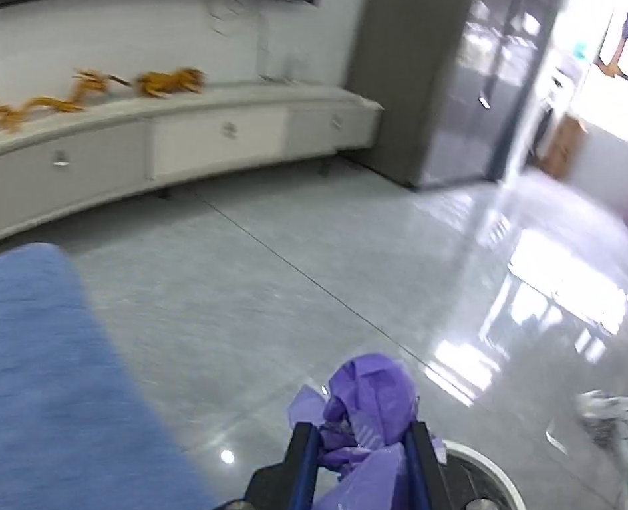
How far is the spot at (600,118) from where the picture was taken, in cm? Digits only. 309.6
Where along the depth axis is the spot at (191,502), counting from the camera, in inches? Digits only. 8.1
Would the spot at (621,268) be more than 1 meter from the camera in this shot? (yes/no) Yes
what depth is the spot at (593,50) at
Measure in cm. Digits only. 288.6
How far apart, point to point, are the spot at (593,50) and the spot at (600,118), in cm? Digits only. 69.2
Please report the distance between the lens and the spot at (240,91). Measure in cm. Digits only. 158.9
